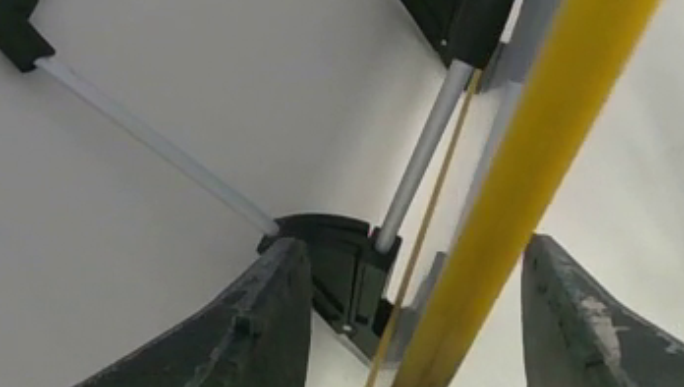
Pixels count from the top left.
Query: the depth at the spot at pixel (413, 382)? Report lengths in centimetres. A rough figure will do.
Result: 9 centimetres, roughly.
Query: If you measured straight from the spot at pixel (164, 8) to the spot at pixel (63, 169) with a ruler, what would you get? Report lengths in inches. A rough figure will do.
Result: 3 inches or so.
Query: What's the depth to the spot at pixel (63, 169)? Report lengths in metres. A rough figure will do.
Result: 0.24 metres or so.
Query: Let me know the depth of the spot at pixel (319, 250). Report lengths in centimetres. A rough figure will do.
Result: Approximately 27 centimetres.
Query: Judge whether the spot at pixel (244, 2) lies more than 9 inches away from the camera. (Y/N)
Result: Y
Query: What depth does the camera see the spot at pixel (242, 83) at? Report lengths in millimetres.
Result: 290 millimetres or so.
